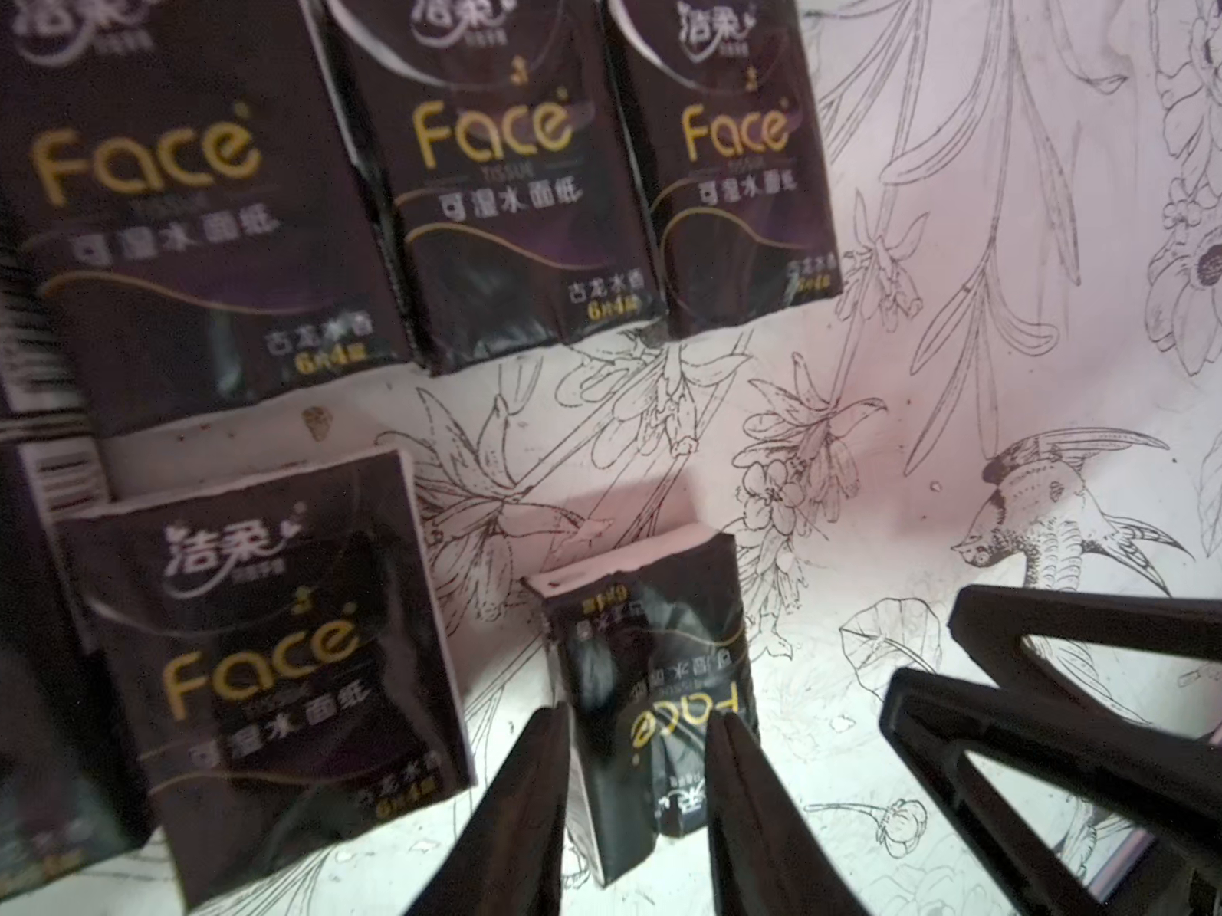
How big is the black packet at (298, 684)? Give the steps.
Physical size ≈ 6.0 cm
Endpoints: (229, 484), (351, 837)
Size in the image = √((351 − 229)² + (837 − 484)²) = 373 px
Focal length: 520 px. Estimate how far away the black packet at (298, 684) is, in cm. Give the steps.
Distance from the camera = focal length × physical size ÷ size in the image = 520 × 6.0 ÷ 373 = 8.4 cm
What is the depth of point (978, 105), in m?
0.155
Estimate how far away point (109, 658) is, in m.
0.075
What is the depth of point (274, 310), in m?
0.077
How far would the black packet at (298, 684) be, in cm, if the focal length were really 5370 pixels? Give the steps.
Distance from the camera = focal length × physical size ÷ size in the image = 5370 × 6.0 ÷ 373 = 86.4 cm
